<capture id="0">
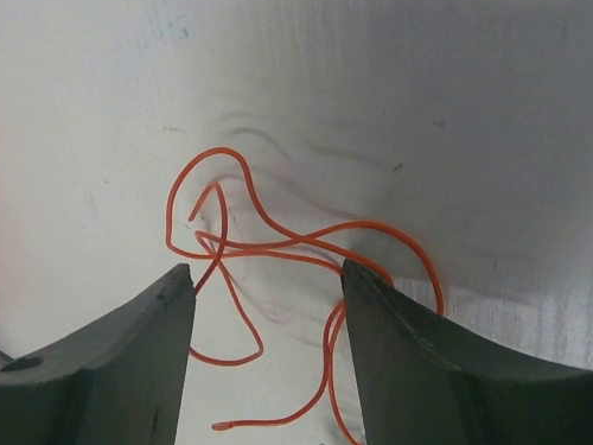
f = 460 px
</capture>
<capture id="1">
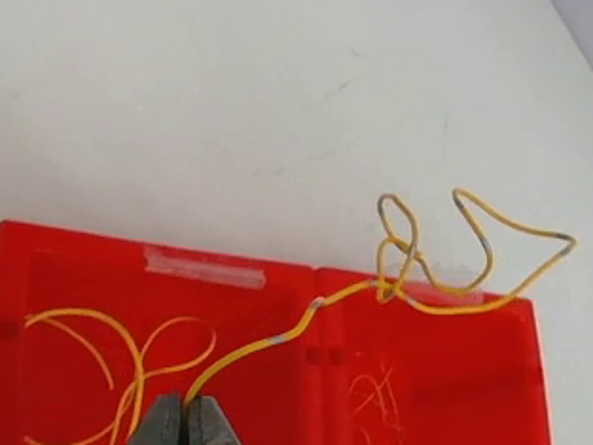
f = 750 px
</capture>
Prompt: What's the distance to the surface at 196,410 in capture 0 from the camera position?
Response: Relative to the camera, the surface at 196,410 in capture 0 sits at a depth of 27.7 centimetres.

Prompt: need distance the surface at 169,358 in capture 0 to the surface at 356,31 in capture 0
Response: In the real scene, the surface at 169,358 in capture 0 and the surface at 356,31 in capture 0 are separated by 9.2 centimetres, point to point.

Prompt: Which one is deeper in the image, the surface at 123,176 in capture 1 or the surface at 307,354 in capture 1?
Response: Of the pair the surface at 307,354 in capture 1 and the surface at 123,176 in capture 1, the one farther out is the surface at 123,176 in capture 1.

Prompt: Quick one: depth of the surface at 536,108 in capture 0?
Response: The distance from the camera to the surface at 536,108 in capture 0 is 10.1 centimetres.

